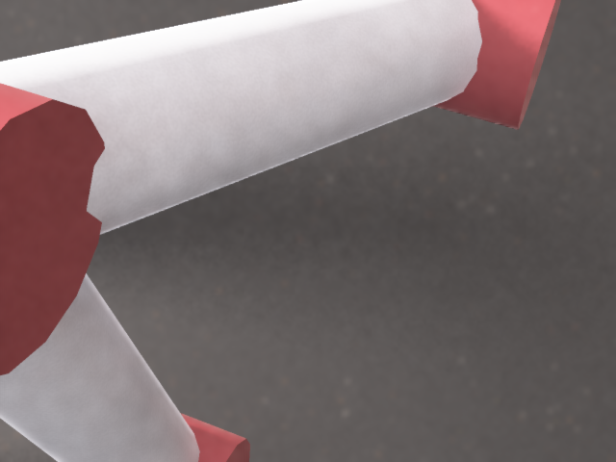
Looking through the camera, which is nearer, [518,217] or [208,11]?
[518,217]

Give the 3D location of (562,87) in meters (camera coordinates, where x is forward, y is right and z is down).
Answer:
(0.648, 0.186, -0.105)

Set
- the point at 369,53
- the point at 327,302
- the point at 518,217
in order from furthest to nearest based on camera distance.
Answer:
the point at 518,217 → the point at 327,302 → the point at 369,53

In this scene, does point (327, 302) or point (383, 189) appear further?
point (383, 189)

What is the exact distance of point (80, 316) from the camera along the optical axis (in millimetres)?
207

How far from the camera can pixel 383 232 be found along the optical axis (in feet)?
1.854

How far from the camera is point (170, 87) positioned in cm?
18.8

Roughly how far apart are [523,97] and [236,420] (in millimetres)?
275

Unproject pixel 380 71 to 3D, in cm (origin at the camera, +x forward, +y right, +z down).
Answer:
(23.7, 1.9, -4.3)

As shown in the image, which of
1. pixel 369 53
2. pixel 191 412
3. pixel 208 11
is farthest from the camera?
pixel 208 11

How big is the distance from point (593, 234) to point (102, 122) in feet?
1.475

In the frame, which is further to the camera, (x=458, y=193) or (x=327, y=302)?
(x=458, y=193)

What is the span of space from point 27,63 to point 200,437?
0.213 meters

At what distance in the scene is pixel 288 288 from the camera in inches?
21.21

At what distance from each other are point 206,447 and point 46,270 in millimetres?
199

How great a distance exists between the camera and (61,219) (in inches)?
6.57

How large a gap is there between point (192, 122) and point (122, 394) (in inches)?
3.62

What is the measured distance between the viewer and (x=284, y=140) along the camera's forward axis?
0.215 meters

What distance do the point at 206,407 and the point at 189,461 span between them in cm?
16.3

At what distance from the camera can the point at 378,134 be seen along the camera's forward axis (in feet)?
2.029

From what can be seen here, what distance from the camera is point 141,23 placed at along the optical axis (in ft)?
2.266

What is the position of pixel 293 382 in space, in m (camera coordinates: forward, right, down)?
(0.499, -0.008, 0.085)

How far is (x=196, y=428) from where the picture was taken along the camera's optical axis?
14.11 inches
